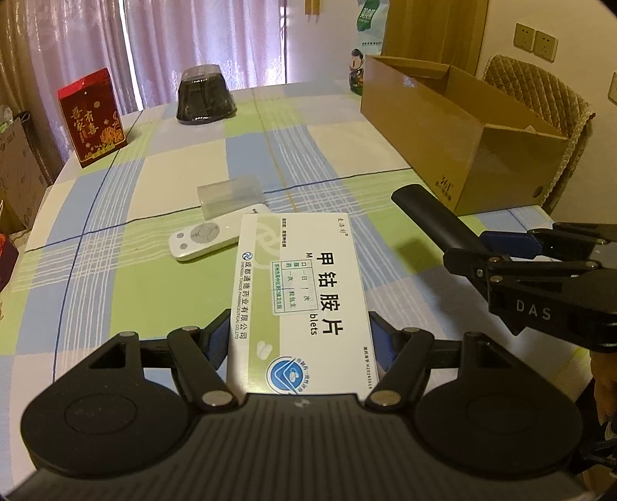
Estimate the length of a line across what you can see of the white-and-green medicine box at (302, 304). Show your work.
True span ≈ 6.7 cm
Opposite edges: (232, 302), (366, 307)
Span in the image = √((366 - 232)² + (307 - 302)²) = 134 px
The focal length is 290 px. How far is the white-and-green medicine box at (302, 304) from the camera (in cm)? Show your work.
Depth = focal length × true span / span in the image = 290 × 6.7 / 134 = 14.5 cm
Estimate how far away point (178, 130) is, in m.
0.486
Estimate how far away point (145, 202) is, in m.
0.344
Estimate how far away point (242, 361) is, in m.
0.120
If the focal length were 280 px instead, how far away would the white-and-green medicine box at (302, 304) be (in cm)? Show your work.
Depth = focal length × true span / span in the image = 280 × 6.7 / 134 = 14.0 cm
